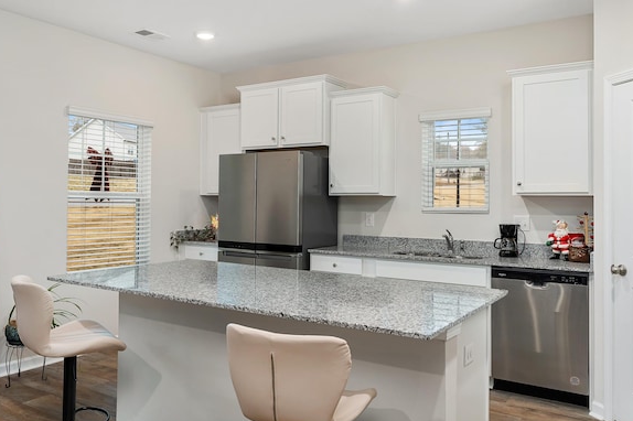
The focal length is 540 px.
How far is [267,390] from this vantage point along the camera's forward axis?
5.50 ft

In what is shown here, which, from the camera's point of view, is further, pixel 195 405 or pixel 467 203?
pixel 467 203

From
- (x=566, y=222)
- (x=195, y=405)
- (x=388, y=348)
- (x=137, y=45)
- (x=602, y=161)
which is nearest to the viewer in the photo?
(x=388, y=348)

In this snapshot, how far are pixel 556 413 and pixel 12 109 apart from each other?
4.33 metres

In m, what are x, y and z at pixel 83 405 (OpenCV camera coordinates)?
(-1.47, 1.23, 3.35)

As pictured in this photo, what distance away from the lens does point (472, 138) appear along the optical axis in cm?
444

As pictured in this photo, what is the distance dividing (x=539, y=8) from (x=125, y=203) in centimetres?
382

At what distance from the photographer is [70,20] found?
163 inches

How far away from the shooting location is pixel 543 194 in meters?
3.82

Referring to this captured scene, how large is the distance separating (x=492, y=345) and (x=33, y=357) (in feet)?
11.3

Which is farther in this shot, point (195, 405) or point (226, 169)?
point (226, 169)

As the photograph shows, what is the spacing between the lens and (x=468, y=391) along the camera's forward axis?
221cm

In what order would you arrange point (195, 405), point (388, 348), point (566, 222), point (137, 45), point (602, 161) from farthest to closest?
point (137, 45)
point (566, 222)
point (602, 161)
point (195, 405)
point (388, 348)

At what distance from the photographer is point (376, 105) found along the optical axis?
4510mm

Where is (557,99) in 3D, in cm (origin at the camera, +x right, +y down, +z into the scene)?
(166, -76, 373)

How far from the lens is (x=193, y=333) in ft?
8.61

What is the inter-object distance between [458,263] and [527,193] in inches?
28.1

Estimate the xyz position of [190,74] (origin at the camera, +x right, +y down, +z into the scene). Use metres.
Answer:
(-1.31, -1.41, 5.51)

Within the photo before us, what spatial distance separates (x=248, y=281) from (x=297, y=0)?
6.88 feet

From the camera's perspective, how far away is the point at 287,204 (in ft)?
14.7

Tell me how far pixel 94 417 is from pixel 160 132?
2851 millimetres

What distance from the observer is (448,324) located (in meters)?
1.76

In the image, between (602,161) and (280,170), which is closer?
(602,161)
